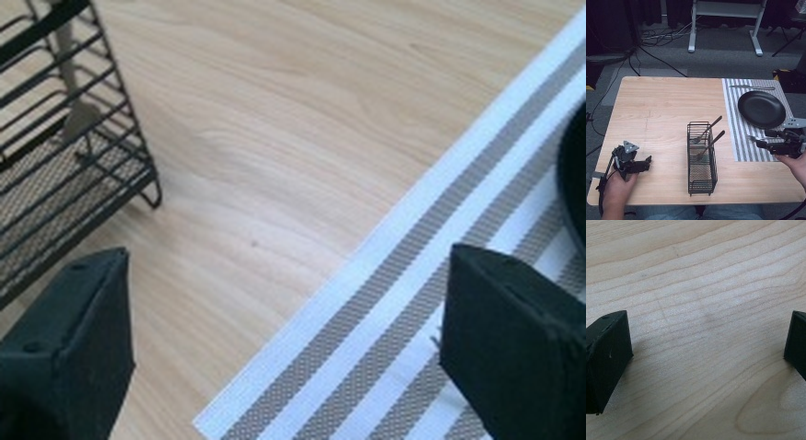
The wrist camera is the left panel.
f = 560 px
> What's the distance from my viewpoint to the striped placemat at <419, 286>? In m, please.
Roughly 0.267 meters from the viewpoint.
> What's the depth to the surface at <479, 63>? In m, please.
That's 0.362 meters.
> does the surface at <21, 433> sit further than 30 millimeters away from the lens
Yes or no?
Yes
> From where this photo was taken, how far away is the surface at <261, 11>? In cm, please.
It's roughly 41.9 centimeters from the lens.
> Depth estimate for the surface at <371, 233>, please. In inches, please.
Maybe 11.3 inches.
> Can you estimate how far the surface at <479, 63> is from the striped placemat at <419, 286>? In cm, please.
Approximately 16.9 centimeters.
